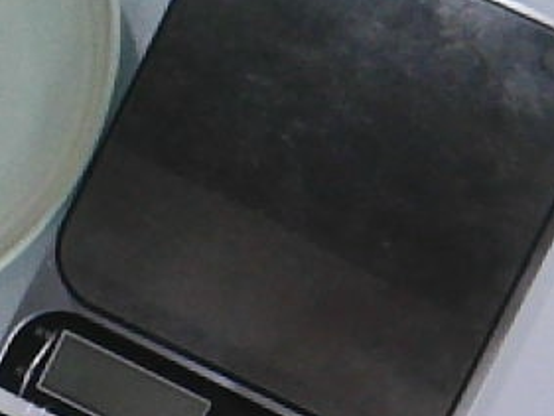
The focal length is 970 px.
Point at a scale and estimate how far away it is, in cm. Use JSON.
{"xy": [330, 184], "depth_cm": 30.2}
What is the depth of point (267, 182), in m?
0.303
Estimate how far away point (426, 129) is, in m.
0.301
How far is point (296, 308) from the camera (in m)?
0.301
